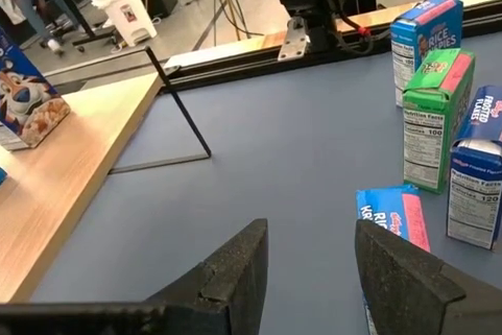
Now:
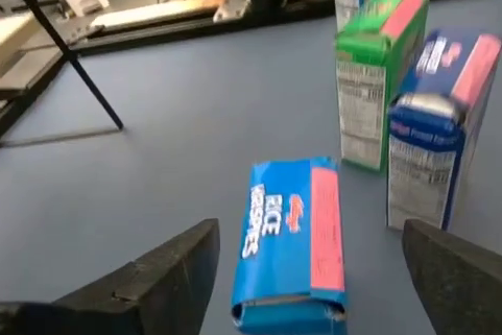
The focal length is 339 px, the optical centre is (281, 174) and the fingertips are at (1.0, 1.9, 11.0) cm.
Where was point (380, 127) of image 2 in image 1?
[439, 157]
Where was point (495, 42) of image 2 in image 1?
out of view
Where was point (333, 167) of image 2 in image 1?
[415, 193]
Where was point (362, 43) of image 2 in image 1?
[425, 96]
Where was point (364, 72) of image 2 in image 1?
[427, 117]
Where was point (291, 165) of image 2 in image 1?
[387, 192]
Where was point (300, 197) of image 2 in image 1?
[397, 214]
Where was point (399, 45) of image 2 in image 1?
[454, 96]
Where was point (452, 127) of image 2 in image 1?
[500, 163]
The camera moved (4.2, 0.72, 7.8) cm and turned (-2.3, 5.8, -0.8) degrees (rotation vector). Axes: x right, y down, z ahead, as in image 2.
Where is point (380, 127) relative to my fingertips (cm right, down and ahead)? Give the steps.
Same point in image 1: (439, 157)
Lens distortion: small
Without the rotation = (439, 157) rotated by (2.3, -5.8, 0.8) degrees = (400, 146)
Shift in x = 400 − 380 = 20 px
Pixels from centre = 400 − 281 = 119 px
Depth = (focal length × move right − pixels from centre × move ahead) ÷ shift = (339 × 4.2 − 119 × 7.8) ÷ 20 = (1423.8 − 928.2) ÷ 20 = 495.6 ÷ 20 = 24.8 cm
Right of the camera = (x − centre x) × depth ÷ focal length = (380 − 281) × 24.8 ÷ 339 = 7.2 cm
Down from the camera = (y − centre y) × depth ÷ focal length = (127 − 174) × 24.8 ÷ 339 = -3.4 cm
From the fingertips = (right, down, depth) − fingertips = (7.2, -3.4, 24.8) − (1.0, 1.9, 11.0) = (6.2, -5.3, 13.8) cm
If I closed now, would that point be between the fingertips? no
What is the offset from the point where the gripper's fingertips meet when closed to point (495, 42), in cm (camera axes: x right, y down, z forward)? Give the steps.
Same point in image 1: out of view, so can't triangulate
Depth by eye ≈ 17.6 cm
Right of the camera ≈ 11.2 cm
Down from the camera ≈ -7.0 cm
From the fingertips = (right, down, depth) − fingertips = (11.2, -7.0, 17.6) − (1.0, 1.9, 11.0) = (10.2, -8.9, 6.6) cm
If I closed now, would that point be between the fingertips? no
